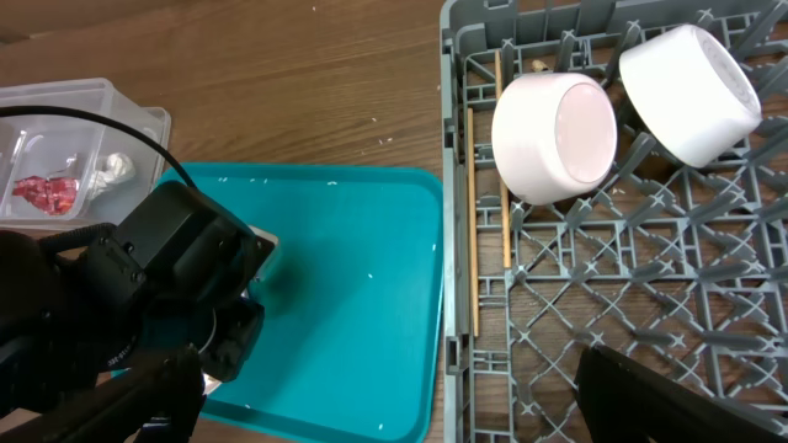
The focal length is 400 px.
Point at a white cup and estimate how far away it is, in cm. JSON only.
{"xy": [687, 86], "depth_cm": 29.1}
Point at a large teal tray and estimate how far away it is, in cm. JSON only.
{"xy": [335, 382], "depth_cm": 43.0}
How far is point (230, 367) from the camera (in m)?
0.34
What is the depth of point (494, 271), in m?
0.41
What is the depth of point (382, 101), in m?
0.50
